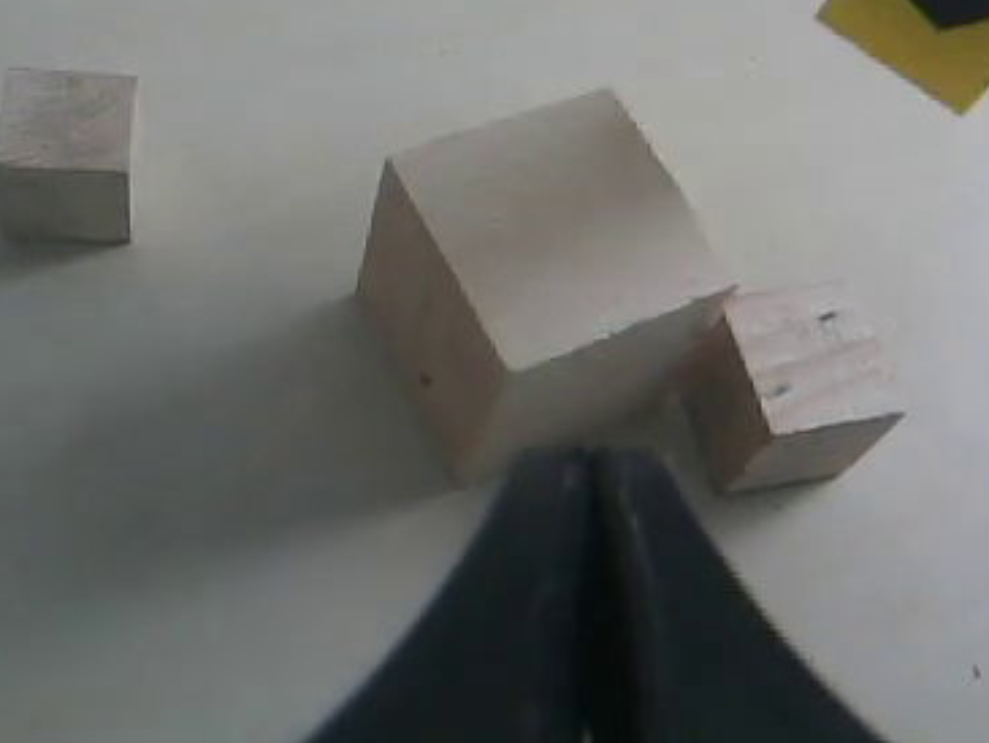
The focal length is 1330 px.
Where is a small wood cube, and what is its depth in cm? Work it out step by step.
Pixel: (66, 123)
Edge pixels: (62, 239), (66, 71)
Apparent size = √((66 - 62)² + (239 - 71)²) = 168 px
True size ≈ 5.3 cm
Depth = focal length × true size / apparent size = 1330 × 5.3 / 168 = 42.0 cm
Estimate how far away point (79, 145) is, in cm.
41.0
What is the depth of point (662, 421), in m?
0.450
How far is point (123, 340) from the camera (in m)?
0.417
